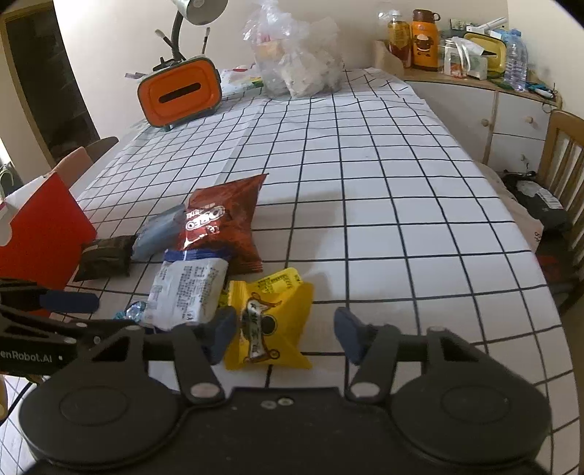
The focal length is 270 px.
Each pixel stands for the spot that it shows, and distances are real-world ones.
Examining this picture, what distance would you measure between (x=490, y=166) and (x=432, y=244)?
727mm

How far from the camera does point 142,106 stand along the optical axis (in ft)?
1.610

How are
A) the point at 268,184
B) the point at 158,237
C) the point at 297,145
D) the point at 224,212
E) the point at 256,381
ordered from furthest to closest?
the point at 297,145 > the point at 268,184 > the point at 158,237 > the point at 224,212 > the point at 256,381

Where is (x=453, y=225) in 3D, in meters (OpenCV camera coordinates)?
(0.147, -0.020, 0.208)

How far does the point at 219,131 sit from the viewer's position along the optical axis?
18.54 inches

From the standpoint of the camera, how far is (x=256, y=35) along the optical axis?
44.0 centimetres

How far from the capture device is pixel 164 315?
16.2 centimetres

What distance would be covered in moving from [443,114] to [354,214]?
582mm

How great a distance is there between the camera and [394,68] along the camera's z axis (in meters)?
0.550

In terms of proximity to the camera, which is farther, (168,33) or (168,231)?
(168,33)

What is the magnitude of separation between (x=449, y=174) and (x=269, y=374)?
27.4 centimetres

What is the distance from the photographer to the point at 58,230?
0.784 feet

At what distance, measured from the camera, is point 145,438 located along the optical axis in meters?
0.037

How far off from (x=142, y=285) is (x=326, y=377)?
182 mm

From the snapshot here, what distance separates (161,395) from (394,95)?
1.955ft

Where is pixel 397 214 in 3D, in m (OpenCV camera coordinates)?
(0.100, -0.031, 0.231)

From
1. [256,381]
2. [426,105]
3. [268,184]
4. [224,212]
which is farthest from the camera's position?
[426,105]

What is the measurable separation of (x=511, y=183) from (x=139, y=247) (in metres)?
0.938

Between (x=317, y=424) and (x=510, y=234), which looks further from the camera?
(x=510, y=234)

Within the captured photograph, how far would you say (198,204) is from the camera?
21.5cm

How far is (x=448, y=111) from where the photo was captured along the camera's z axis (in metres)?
0.560

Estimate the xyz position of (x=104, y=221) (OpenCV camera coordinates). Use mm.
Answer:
(-264, -39, 327)
